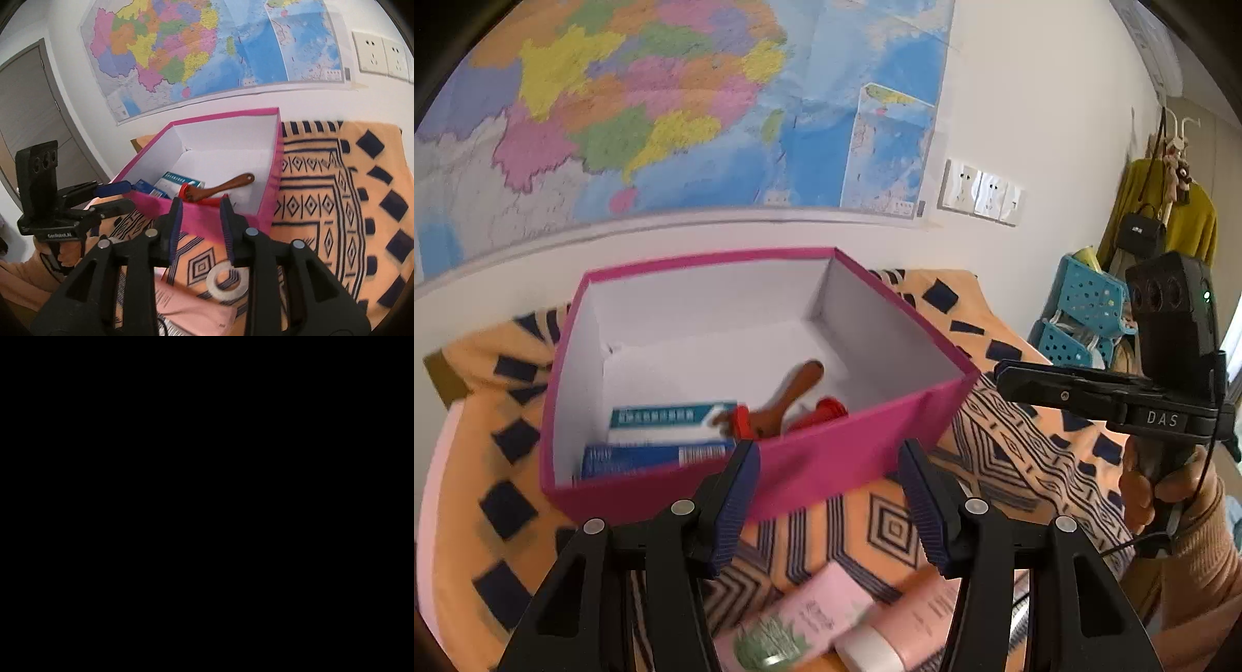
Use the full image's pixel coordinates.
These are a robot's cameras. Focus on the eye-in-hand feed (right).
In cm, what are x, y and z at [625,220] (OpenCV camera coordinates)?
(-22.7, -16.1, 27.7)

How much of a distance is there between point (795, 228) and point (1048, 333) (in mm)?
835

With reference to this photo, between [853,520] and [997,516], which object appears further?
[853,520]

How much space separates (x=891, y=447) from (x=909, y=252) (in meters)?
0.36

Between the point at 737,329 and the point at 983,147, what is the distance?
49.7 centimetres

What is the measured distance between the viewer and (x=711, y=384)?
0.30 meters

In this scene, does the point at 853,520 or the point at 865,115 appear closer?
the point at 853,520

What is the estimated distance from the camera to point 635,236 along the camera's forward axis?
294mm

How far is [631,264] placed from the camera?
10.27 inches

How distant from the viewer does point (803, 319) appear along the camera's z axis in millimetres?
415

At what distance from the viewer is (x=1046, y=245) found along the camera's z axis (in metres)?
0.64

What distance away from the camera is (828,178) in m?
0.35

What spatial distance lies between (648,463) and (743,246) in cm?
28.8

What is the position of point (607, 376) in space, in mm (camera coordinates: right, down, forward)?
(-232, 13, 274)

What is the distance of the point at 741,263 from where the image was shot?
0.32 meters

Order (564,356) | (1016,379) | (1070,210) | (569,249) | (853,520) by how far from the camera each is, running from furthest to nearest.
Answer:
(1070,210) > (569,249) > (853,520) > (564,356) > (1016,379)

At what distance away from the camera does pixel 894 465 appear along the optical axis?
0.26 m

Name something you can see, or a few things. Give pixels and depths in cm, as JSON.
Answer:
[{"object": "pink tube", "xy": [916, 621], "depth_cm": 14.0}, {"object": "blue carton", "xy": [652, 457], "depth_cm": 16.9}, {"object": "white-and-teal carton", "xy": [662, 419], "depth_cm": 23.6}, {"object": "pink packet", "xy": [807, 615], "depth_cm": 14.7}, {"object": "open pink box", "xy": [855, 440], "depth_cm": 18.3}]
